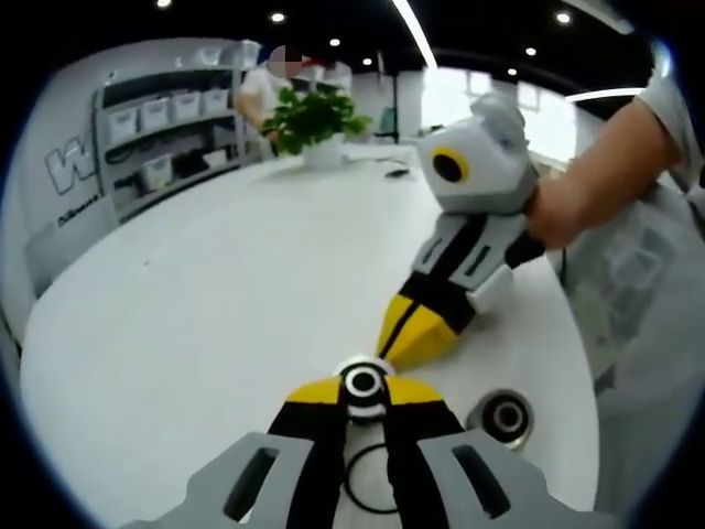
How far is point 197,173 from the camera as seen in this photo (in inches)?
66.57

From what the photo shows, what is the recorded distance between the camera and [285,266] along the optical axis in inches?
10.06

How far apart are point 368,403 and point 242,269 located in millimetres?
213

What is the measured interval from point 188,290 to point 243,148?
2.445 meters

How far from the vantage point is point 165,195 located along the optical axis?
159.1 centimetres

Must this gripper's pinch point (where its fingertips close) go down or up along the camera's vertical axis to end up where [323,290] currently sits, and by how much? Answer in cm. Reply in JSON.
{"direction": "up", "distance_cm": 3.9}

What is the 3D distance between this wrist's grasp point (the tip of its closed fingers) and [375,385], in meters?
0.010

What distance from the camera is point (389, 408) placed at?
7.6 centimetres

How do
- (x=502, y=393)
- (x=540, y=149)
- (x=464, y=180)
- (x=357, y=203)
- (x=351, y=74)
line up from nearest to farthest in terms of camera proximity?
(x=502, y=393) → (x=464, y=180) → (x=357, y=203) → (x=540, y=149) → (x=351, y=74)

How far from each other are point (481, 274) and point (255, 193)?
1.915 feet

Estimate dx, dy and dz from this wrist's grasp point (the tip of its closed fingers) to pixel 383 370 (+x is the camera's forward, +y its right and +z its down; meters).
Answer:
(0.015, 0.012, 0.002)

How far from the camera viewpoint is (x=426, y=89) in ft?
11.357

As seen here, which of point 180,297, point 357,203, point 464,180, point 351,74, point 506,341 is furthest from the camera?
point 351,74

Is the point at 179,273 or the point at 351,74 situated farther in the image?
the point at 351,74

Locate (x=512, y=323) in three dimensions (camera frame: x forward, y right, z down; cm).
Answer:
(17.2, 13.8, 4.8)

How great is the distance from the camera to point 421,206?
40.8 centimetres

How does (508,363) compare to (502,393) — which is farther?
(508,363)

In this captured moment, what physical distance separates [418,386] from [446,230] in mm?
125

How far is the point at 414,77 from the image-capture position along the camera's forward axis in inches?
134.28

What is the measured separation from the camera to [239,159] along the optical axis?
2056 millimetres

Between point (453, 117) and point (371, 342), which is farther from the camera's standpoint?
point (453, 117)

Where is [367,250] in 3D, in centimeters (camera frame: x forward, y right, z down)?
(27.8, 1.1, -2.2)

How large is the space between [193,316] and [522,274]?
0.363 metres

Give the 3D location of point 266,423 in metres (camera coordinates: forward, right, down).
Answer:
(0.113, -0.056, 0.094)

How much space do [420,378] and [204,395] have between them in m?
0.153

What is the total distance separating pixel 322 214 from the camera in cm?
38.3

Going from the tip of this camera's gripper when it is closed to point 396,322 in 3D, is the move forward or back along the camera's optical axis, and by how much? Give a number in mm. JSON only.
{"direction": "forward", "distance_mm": 34}
